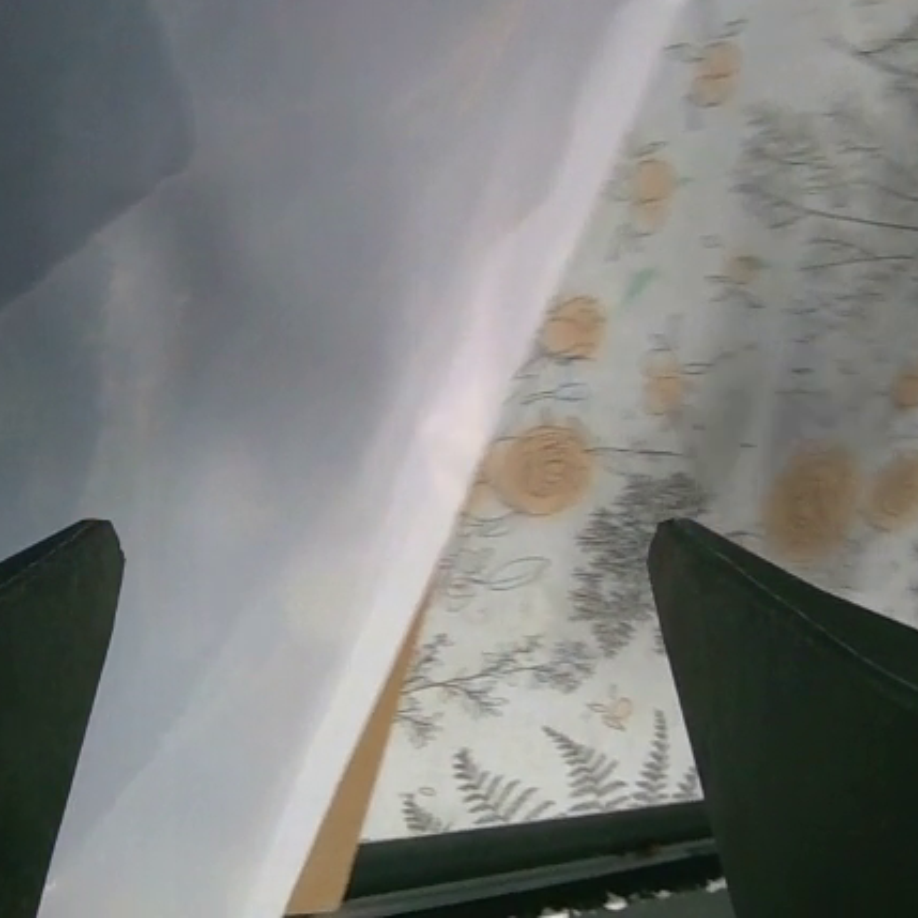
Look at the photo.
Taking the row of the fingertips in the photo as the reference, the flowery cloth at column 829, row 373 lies above it.
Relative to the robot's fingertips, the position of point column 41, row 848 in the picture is lower.
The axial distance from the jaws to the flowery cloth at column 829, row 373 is 11 centimetres.
